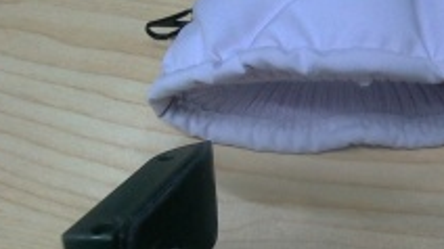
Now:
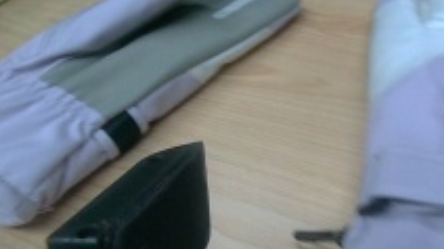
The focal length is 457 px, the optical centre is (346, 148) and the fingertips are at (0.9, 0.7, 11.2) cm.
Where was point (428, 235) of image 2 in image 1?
out of view
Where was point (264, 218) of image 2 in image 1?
[116, 24]
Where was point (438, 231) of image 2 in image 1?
out of view
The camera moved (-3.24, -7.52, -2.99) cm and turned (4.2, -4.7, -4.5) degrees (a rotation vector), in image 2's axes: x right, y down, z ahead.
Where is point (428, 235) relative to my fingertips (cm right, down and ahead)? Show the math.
Match in image 1: out of view, so can't triangulate
Depth ≈ 16.2 cm
Right of the camera = (x - centre x) · depth / focal length = (428 - 346) · 16.2 / 457 = 2.9 cm
Down from the camera = (y - centre y) · depth / focal length = (235 - 148) · 16.2 / 457 = 3.1 cm
Offset = (right, down, depth) - fingertips = (2.9, 3.1, 16.2) - (0.9, 0.7, 11.2) = (2.0, 2.4, 5.0) cm
Between the fingers? no
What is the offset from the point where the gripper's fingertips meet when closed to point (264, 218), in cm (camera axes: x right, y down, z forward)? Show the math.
Match in image 1: (116, 24)
Lens distortion: small
Corrected for the turn = (116, 24) rotated by (-4.2, 4.7, 4.5) degrees = (173, 48)
Disparity in y = 48 - 218 = -170 px
Pixels from centre = 48 - 148 = -100 px
Depth = (focal length · move down - pixels from centre · move ahead) / disparity = (457 · (-7.52) - (-100) · (-2.99)) / (-170) = (-3436.64 - 299) / (-170) = -3735.64 / (-170) = 22.0 cm
Right of the camera = (x - centre x) · depth / focal length = (264 - 346) · 22.0 / 457 = -3.9 cm
Down from the camera = (y - centre y) · depth / focal length = (218 - 148) · 22.0 / 457 = 3.4 cm
Offset = (right, down, depth) - fingertips = (-3.9, 3.4, 22.0) - (0.9, 0.7, 11.2) = (-4.8, 2.7, 10.8) cm
Between the fingers? no
